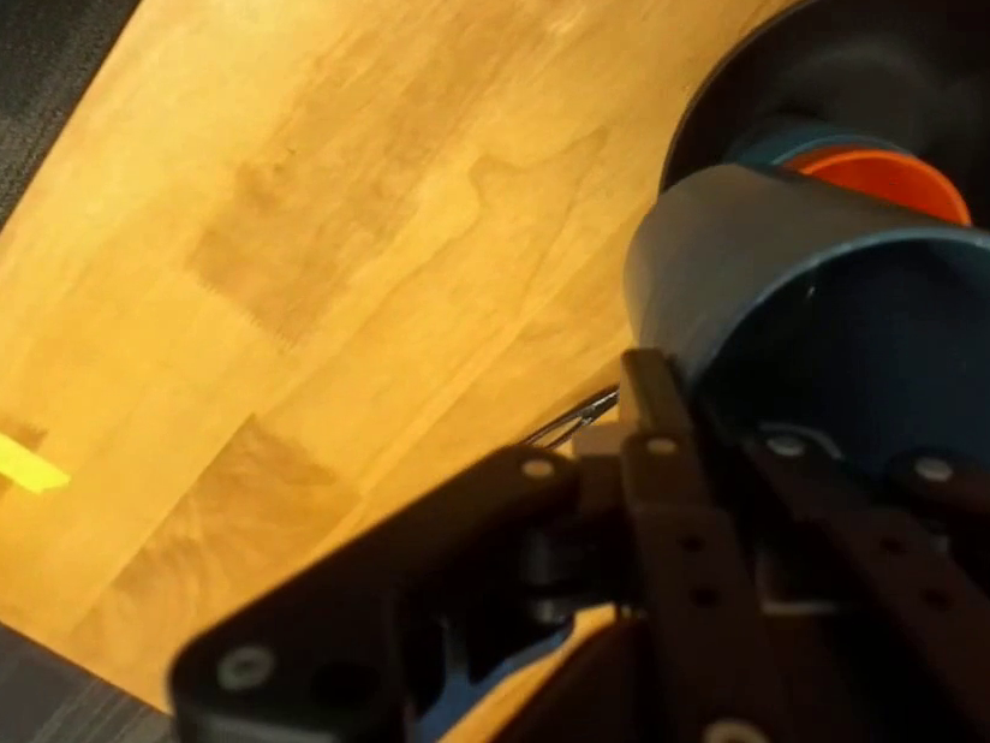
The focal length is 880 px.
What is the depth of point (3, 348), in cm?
45.4
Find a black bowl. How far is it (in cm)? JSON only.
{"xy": [929, 59], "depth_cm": 36.3}
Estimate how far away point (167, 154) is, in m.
0.405
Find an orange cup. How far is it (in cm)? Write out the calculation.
Location: (881, 173)
Endpoints: (812, 151), (962, 199)
Apparent size = √((962 - 812)² + (199 - 151)²) = 157 px
Real size ≈ 5.0 cm
Distance from the camera = focal length × real size / apparent size = 880 × 5.0 / 157 = 28.0 cm
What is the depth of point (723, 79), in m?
0.330
